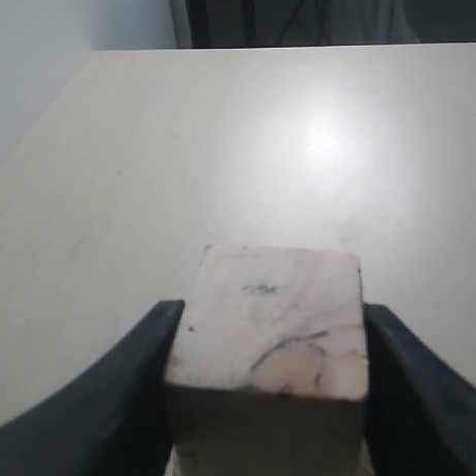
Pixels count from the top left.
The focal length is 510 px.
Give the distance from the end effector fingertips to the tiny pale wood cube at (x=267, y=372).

22 millimeters

